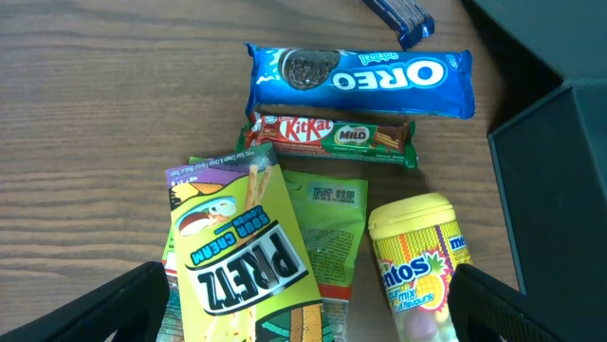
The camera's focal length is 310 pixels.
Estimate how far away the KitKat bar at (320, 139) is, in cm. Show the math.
Actual span ≈ 13.4 cm
Opposite edges: (240, 136), (412, 144)
Span in pixels = √((412 - 240)² + (144 - 136)²) = 172 px
Distance = focal length × actual span / span in pixels = 310 × 13.4 / 172 = 24.2 cm
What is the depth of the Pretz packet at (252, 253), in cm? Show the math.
Actual span ≈ 7.9 cm
Opposite edges: (177, 273), (303, 241)
Span in pixels = √((303 - 177)² + (273 - 241)²) = 130 px
Distance = focal length × actual span / span in pixels = 310 × 7.9 / 130 = 18.8 cm
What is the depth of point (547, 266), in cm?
21.2
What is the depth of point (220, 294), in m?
0.179
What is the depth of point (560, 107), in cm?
19.7
